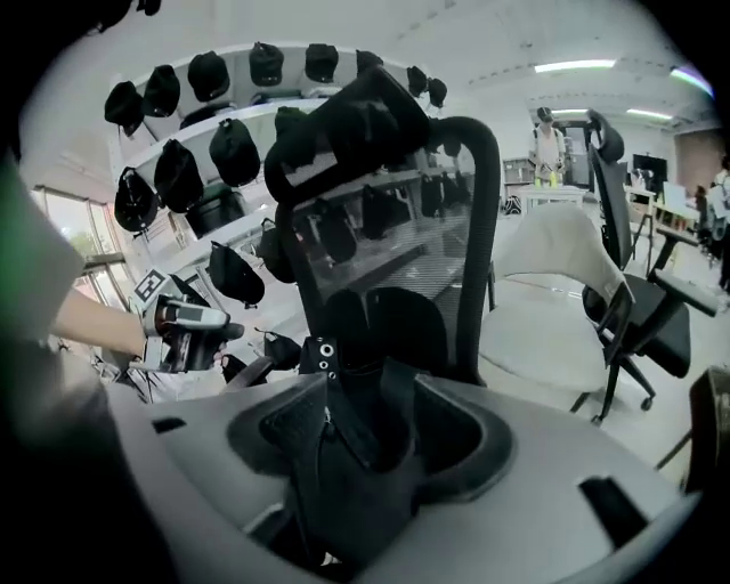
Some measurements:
I need to know: is point x=234, y=210 nearer the camera than point x=329, y=197 is?

nope

I need to know: is point x=479, y=159 nearer the camera than point x=326, y=291 is?

yep

I need to know: is point x=241, y=236 nearer the camera than point x=310, y=268 is?

nope

How far away from the viewer does point x=489, y=196 sit, in m? Use a full sentence.

The depth of point x=489, y=196 is 0.204 meters.

Distance of point x=241, y=236 relative to point x=329, y=197, in m? Use a full sentence.

A straight line from point x=329, y=197 to point x=241, y=236 would be 0.400 meters long.

